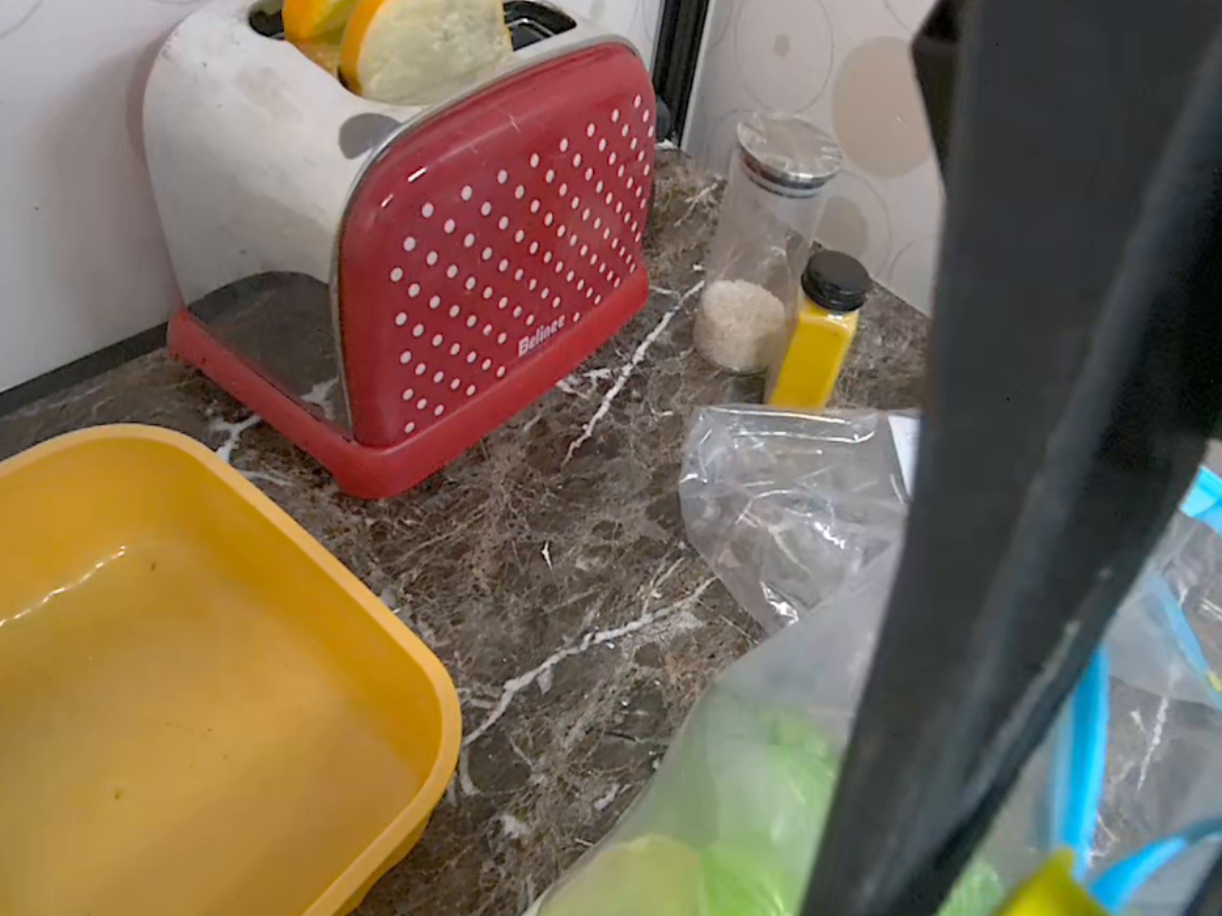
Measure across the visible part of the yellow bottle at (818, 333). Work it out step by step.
True span ≈ 10.2 cm
Edge pixels: (794, 407), (845, 254)
Span in pixels = sqrt((845 - 794)^2 + (407 - 254)^2) = 161 px
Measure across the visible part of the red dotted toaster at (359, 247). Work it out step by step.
True span ≈ 27.4 cm
Edge pixels: (168, 245), (641, 250)
Span in pixels = sqrt((641 - 168)^2 + (250 - 245)^2) = 473 px
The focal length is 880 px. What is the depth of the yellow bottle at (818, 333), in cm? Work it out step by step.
Depth = focal length * true span / span in pixels = 880 * 10.2 / 161 = 55.8 cm
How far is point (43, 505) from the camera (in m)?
0.405
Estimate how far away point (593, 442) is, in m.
0.576
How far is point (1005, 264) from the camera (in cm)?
6.7
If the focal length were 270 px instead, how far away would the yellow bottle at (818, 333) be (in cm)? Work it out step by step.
Depth = focal length * true span / span in pixels = 270 * 10.2 / 161 = 17.1 cm
